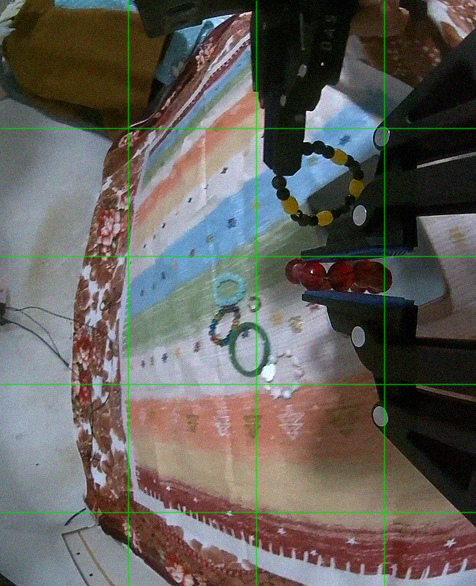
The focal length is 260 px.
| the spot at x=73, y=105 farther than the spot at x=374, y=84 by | 705 mm |
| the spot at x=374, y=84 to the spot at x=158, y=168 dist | 768 mm |
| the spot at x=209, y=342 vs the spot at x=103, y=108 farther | the spot at x=103, y=108 |
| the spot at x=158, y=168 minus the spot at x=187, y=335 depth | 352 mm |
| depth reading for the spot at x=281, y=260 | 342 mm |
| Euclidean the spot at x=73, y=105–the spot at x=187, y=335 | 1504 mm |
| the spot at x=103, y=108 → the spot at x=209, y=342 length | 1424 mm |
